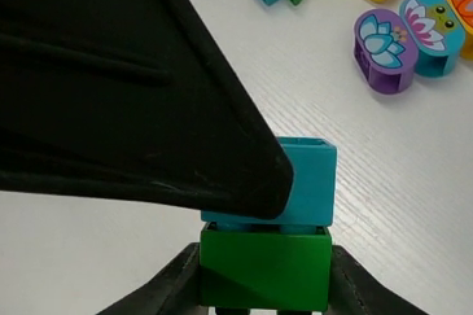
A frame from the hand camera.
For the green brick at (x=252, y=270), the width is 2.0 cm.
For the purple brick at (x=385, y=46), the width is 4.4 cm.
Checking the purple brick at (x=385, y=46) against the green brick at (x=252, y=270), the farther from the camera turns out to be the purple brick.
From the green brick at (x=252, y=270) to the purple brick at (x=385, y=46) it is 31.1 cm.
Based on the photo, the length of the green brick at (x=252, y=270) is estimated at 3.1 cm.
